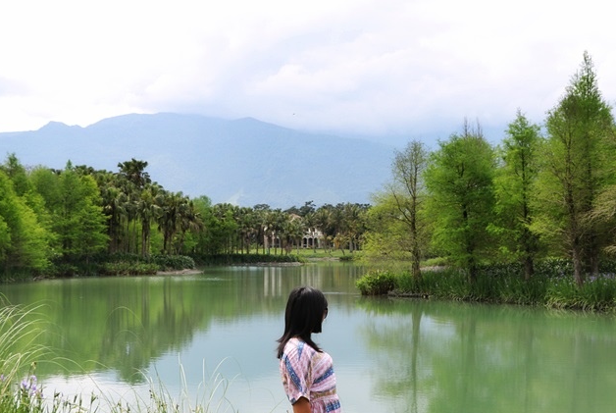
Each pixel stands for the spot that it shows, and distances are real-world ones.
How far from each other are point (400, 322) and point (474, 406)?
11.0 meters

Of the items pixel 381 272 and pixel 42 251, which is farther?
pixel 42 251

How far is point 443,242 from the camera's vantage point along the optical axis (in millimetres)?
27118

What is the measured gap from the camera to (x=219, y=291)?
108 feet

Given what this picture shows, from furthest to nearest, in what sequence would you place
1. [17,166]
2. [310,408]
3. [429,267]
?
[17,166] > [429,267] > [310,408]

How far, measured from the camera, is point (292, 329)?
11.1 ft

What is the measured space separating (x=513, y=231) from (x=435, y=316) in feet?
19.0

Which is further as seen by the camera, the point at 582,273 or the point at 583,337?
the point at 582,273

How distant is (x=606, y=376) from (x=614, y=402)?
213 cm

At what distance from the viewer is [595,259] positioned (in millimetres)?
26832

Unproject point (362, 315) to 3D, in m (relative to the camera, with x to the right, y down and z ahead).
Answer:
(1.86, 3.72, 22.46)

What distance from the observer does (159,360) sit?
13420 millimetres

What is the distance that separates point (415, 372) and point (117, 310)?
1389 centimetres

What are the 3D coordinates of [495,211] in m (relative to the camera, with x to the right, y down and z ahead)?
(7.57, 0.20, 26.38)

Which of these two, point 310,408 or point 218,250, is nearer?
point 310,408

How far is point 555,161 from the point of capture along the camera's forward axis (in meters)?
24.0

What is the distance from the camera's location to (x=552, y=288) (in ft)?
77.4

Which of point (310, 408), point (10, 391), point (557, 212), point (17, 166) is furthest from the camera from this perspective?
point (17, 166)

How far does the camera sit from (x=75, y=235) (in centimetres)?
4800

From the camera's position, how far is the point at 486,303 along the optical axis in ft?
84.0

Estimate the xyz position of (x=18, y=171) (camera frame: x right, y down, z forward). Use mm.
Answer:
(-20470, -2475, 47869)

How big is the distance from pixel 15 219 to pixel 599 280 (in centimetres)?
3095

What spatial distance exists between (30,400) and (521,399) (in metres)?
7.59
